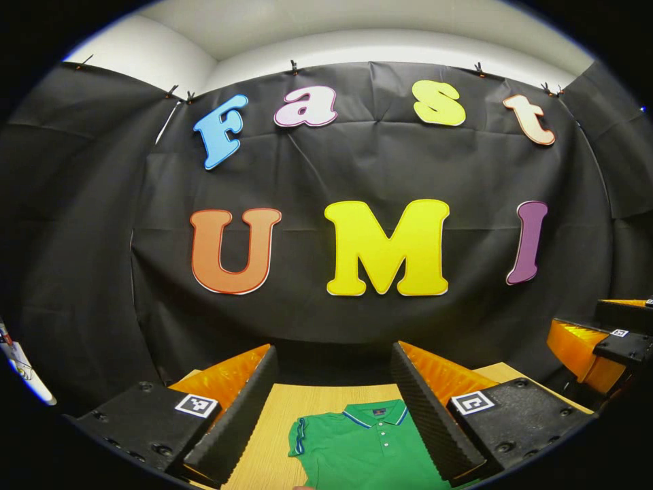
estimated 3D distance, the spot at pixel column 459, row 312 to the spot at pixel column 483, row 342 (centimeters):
19.9
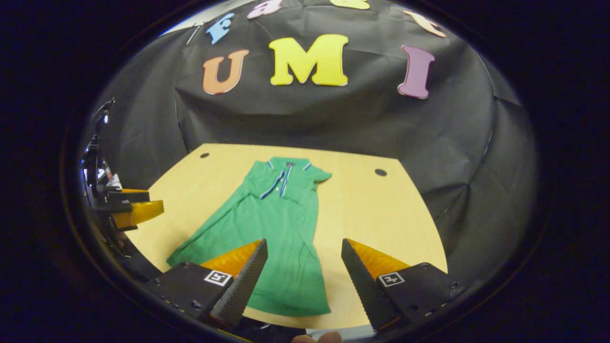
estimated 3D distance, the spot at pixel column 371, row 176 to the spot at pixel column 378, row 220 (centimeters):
24.1
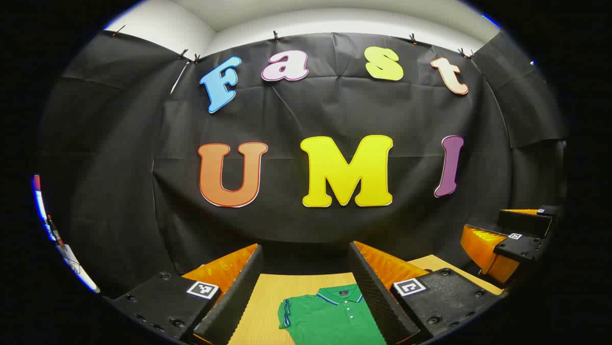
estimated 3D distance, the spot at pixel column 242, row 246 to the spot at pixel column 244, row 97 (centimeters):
64.9
